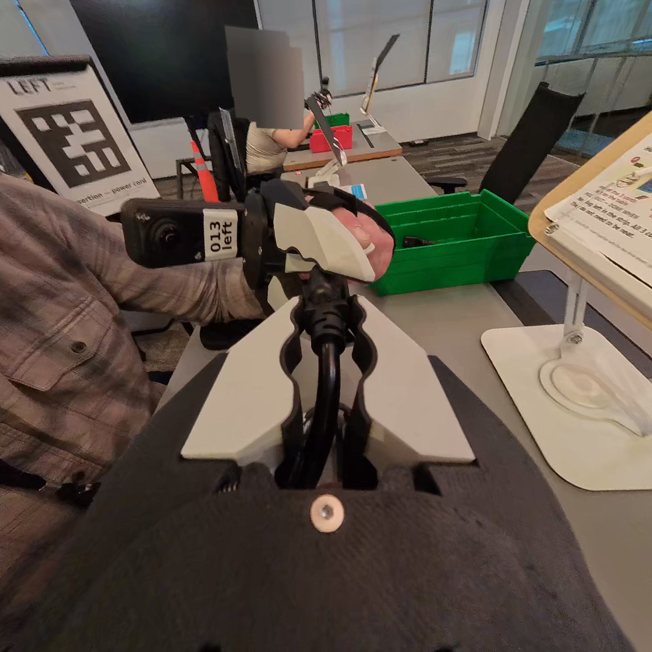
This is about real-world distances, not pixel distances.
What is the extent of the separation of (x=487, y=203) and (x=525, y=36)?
5.081m

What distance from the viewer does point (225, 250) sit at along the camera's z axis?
228mm

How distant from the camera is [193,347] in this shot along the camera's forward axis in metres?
0.492

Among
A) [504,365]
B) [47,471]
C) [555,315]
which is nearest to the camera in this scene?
[47,471]

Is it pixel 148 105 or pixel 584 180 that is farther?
pixel 148 105

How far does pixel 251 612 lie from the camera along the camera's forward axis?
0.039 m

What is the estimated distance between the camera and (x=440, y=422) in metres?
0.071

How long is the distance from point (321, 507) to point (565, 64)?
603.0 cm

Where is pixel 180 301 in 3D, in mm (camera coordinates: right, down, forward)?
(-239, -40, 449)

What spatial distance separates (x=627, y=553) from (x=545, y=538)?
1.080ft

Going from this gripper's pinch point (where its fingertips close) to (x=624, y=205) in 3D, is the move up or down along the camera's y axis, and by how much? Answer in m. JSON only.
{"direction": "up", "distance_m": 0.102}

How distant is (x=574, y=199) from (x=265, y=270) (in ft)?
1.166

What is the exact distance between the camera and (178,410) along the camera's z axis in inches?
2.88

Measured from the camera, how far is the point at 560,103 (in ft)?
2.926

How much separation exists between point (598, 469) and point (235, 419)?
1.272 feet

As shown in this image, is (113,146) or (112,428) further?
(113,146)

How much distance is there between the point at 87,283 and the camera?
1.131ft

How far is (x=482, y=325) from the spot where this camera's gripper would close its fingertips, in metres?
0.390

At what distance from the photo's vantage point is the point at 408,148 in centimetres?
439.5

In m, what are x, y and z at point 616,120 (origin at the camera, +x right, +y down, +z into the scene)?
(4.085, -2.894, 3.851)

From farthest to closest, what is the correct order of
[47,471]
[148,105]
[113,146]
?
[148,105] → [113,146] → [47,471]

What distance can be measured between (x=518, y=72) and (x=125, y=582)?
577.9 cm

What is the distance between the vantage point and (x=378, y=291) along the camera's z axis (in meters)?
0.522

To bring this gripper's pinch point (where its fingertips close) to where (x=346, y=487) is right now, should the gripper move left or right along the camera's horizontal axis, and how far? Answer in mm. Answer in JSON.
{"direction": "right", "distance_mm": 21}

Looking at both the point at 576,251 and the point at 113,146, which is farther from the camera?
the point at 113,146

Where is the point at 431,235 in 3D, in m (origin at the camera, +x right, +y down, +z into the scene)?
(0.250, -0.215, 0.649)

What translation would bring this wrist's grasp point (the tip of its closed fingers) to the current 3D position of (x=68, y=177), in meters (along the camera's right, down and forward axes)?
(-0.609, -0.338, 0.495)
